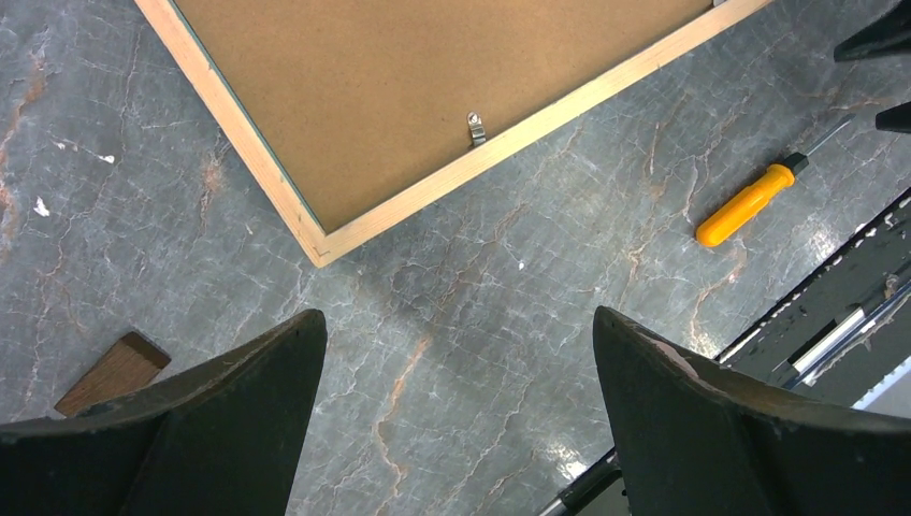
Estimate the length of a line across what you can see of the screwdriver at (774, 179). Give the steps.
Real span ≈ 14.2 cm
Edge pixels: (700, 242), (853, 114)
Span in pixels = sqrt((853 - 700)^2 + (242 - 114)^2) = 199 px
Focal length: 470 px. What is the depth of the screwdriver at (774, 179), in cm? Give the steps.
Distance = focal length * real span / span in pixels = 470 * 14.2 / 199 = 33.5 cm
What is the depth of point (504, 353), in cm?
32.7
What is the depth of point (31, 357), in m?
0.281
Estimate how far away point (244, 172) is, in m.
0.279
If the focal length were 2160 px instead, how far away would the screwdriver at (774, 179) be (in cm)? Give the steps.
Distance = focal length * real span / span in pixels = 2160 * 14.2 / 199 = 154.1 cm
